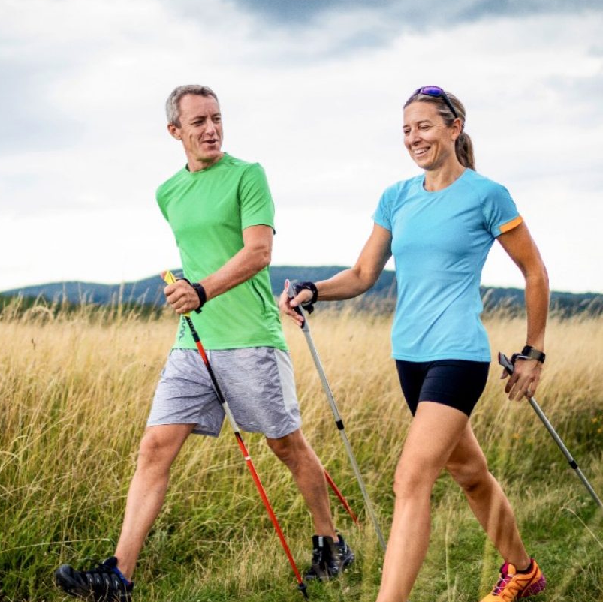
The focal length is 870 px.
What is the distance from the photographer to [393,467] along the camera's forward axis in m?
7.39

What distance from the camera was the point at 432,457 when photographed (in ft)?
11.6

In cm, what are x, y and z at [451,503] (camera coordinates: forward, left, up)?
(685, -119, -161)

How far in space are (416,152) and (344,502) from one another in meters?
2.68

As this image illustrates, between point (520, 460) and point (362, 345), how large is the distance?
245cm

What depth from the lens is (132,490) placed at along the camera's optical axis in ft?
14.7

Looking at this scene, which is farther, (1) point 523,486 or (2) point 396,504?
(1) point 523,486

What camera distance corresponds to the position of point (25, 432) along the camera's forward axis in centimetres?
577

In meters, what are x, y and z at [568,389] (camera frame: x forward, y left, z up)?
(9.41, -2.92, -0.97)

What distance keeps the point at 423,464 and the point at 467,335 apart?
1.89ft

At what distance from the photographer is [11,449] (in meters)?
5.59

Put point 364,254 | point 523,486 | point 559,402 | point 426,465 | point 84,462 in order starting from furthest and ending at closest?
point 559,402
point 523,486
point 84,462
point 364,254
point 426,465

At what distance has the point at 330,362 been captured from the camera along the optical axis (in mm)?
8669

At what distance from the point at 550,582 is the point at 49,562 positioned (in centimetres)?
286

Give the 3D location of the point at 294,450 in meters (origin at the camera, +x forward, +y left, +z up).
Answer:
(4.95, 0.04, -0.85)

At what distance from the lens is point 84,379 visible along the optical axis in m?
6.55

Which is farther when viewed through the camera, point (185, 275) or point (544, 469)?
point (544, 469)

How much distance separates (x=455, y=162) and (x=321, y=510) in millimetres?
2213

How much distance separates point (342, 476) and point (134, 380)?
181cm

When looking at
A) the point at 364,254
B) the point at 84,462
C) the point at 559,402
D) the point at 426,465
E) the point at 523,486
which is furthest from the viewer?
the point at 559,402

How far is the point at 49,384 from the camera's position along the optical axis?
611 centimetres

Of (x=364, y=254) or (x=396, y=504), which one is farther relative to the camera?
(x=364, y=254)

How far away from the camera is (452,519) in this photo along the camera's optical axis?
21.0 ft
